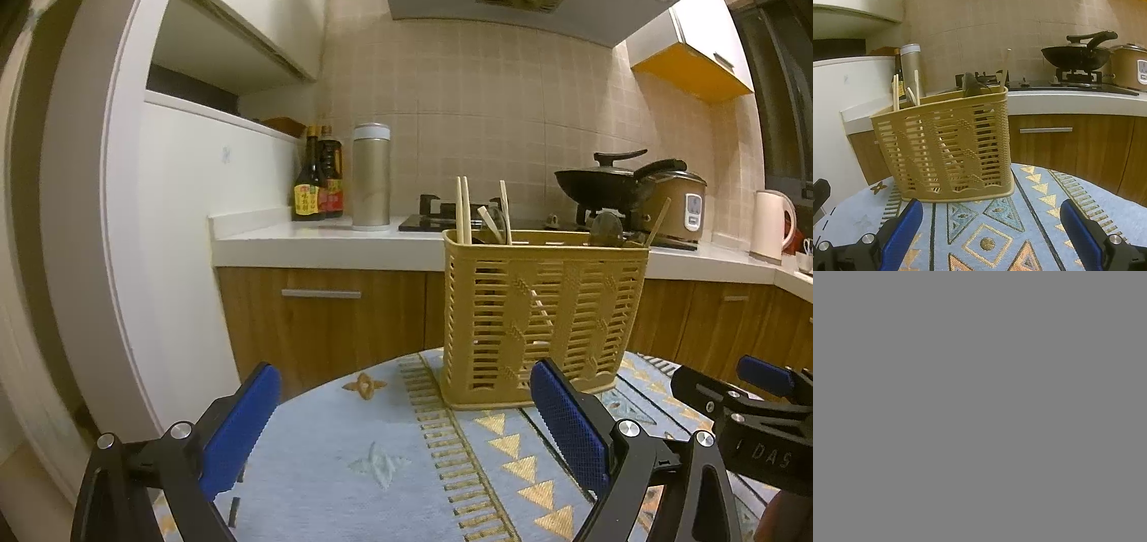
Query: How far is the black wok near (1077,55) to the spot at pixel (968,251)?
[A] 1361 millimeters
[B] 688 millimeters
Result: B
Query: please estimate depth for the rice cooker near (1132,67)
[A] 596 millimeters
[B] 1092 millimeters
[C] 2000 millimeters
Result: A
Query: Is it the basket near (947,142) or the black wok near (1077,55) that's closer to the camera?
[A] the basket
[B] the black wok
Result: A
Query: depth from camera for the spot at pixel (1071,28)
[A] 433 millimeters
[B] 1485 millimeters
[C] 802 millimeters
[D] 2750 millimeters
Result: C
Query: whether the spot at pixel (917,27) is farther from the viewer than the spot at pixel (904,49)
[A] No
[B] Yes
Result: B
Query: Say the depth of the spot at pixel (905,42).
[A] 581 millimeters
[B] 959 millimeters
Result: B
